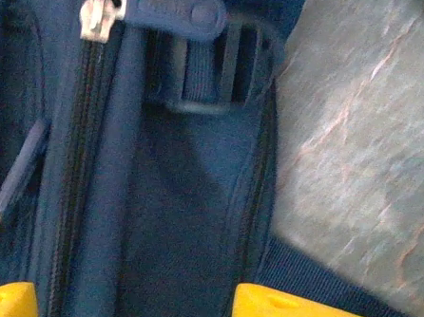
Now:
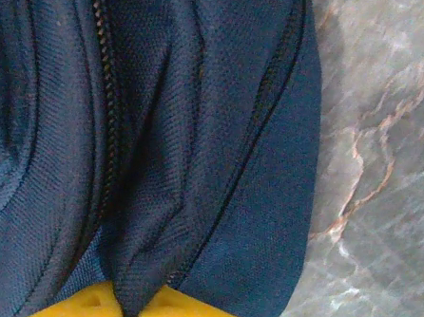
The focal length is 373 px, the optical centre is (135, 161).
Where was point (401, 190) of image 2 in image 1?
out of view
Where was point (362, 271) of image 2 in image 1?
out of view
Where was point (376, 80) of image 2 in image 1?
out of view
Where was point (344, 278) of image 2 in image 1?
out of view
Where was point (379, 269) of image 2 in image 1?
out of view
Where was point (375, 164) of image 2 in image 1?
out of view
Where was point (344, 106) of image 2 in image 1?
out of view
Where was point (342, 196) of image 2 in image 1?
out of view
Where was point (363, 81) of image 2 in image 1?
out of view
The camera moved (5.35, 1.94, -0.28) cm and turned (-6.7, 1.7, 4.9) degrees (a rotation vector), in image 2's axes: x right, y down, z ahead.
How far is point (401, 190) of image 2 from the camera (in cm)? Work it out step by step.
Match in image 1: out of view, so can't triangulate
Depth by eye ≈ 12.2 cm
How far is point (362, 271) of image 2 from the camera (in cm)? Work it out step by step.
Match in image 1: out of view, so can't triangulate
Depth by eye ≈ 13.0 cm
